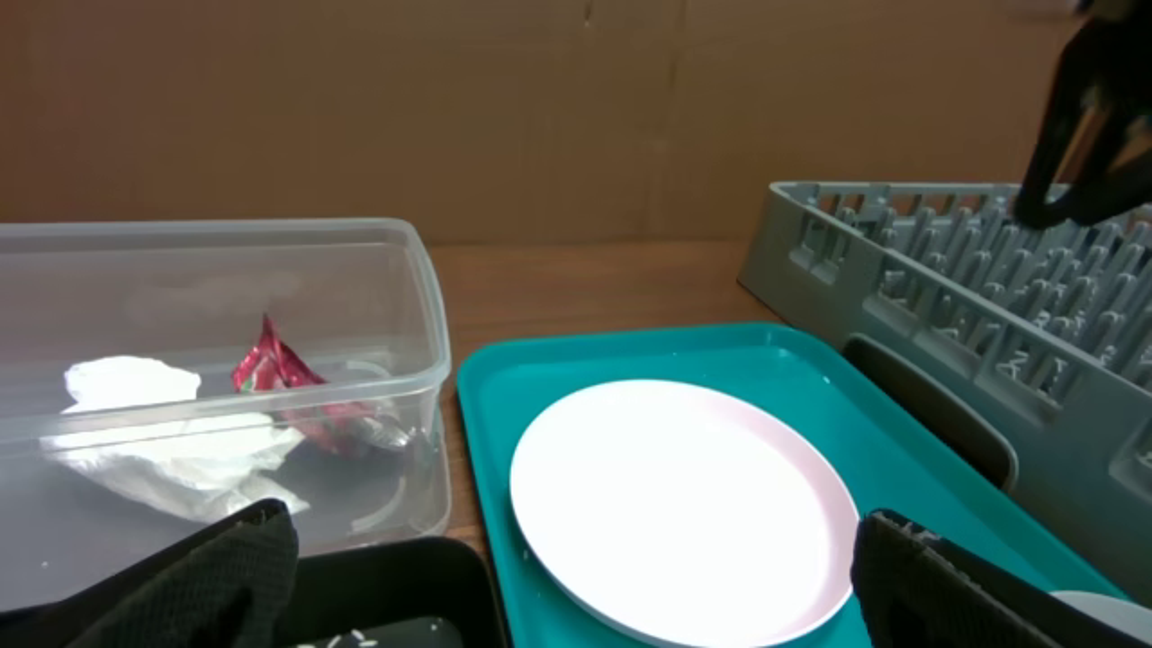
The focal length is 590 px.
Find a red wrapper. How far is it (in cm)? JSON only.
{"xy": [270, 369], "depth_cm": 35.0}
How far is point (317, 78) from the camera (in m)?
0.501
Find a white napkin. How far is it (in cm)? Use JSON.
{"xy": [182, 467], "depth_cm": 26.8}
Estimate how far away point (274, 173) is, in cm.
53.0
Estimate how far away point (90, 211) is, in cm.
50.4
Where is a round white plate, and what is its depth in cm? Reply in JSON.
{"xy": [686, 510], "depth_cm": 32.0}
